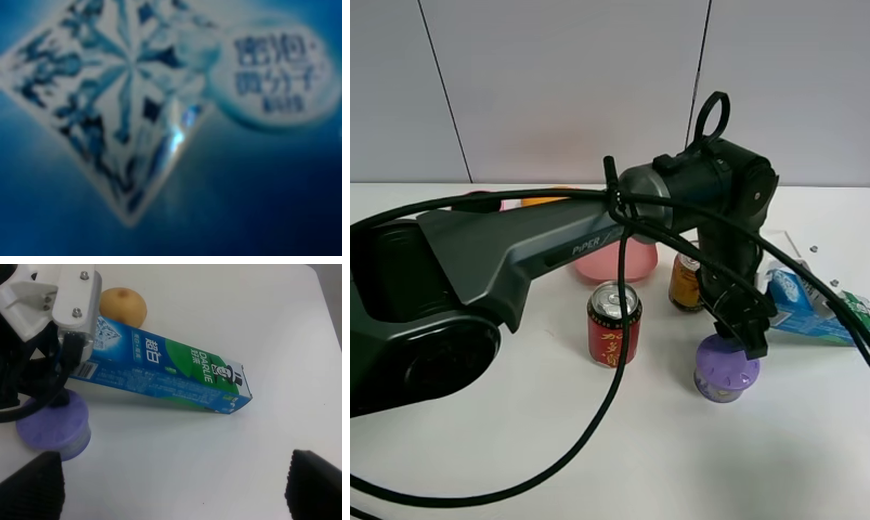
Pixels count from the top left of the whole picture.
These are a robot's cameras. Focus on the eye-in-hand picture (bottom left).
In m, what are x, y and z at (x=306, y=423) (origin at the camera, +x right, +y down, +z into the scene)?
(0.204, 0.061, 0.407)

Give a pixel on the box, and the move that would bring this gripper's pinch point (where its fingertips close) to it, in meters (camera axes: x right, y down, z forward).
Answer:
(171,371), offset (-0.005, -0.054, 0.215)

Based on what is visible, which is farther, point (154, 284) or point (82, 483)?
point (154, 284)

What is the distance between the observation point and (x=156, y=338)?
1.162ft

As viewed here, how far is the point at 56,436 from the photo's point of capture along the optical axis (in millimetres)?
295

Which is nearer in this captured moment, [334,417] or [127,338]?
[127,338]

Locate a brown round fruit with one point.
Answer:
[123,305]

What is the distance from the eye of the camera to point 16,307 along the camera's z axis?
0.733 ft

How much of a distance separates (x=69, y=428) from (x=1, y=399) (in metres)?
0.079

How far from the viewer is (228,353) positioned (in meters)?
0.494

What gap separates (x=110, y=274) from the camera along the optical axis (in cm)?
60.0

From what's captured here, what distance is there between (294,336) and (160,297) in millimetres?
284

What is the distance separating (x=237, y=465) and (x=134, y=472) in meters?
0.138

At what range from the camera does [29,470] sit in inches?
3.73

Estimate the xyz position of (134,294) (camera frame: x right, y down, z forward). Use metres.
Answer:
(-0.063, -0.152, 0.463)

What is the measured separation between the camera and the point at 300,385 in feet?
1.493

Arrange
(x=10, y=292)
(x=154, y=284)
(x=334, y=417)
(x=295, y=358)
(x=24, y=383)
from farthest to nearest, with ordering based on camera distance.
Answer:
1. (x=154, y=284)
2. (x=295, y=358)
3. (x=334, y=417)
4. (x=24, y=383)
5. (x=10, y=292)

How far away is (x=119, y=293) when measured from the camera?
0.456m

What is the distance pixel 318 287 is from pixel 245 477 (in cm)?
52.5
